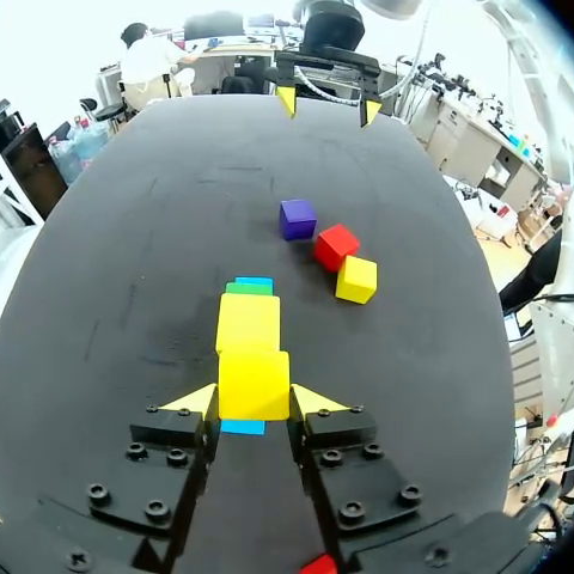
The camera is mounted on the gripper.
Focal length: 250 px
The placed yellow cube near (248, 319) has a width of 0.03 m.
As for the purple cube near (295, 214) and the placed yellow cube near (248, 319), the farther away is the purple cube.
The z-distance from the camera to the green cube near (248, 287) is 0.17 m.
